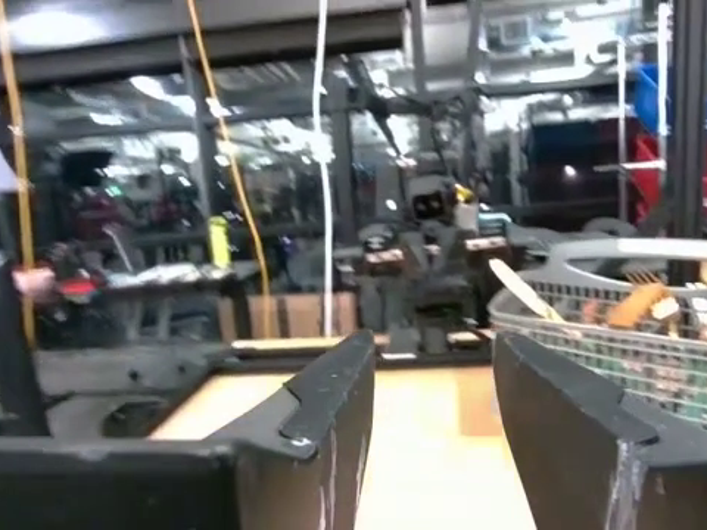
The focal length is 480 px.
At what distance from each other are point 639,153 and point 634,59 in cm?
52.2

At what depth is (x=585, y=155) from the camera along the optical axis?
333.7cm

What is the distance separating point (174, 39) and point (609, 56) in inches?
121.63

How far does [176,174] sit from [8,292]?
198.1 centimetres

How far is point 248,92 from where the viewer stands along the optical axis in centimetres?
362.5

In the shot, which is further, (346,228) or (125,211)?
(125,211)

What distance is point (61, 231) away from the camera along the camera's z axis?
380.9 cm

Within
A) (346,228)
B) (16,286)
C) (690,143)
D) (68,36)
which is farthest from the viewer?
(68,36)

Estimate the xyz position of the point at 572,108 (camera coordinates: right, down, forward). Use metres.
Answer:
(1.588, -1.137, 3.372)

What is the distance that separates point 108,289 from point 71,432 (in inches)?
40.57

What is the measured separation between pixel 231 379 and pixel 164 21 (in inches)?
134.36

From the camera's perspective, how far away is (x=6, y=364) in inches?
78.11

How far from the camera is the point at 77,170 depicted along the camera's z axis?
378.3 cm

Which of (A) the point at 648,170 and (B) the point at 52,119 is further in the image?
(B) the point at 52,119

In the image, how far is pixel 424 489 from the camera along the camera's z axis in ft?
1.490

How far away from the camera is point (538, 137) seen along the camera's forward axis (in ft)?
11.338

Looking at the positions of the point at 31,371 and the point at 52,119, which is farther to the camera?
the point at 52,119

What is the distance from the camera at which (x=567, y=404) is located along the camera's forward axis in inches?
2.68

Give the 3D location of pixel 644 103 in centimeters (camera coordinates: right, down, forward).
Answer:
(136.7, -75.8, 216.2)

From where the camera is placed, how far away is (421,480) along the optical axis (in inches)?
18.53

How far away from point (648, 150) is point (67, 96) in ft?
12.912

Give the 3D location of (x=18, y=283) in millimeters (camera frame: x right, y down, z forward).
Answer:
(-1465, 81, 2143)

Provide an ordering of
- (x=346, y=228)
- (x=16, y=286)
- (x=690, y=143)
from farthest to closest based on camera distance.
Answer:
(x=16, y=286) > (x=346, y=228) > (x=690, y=143)
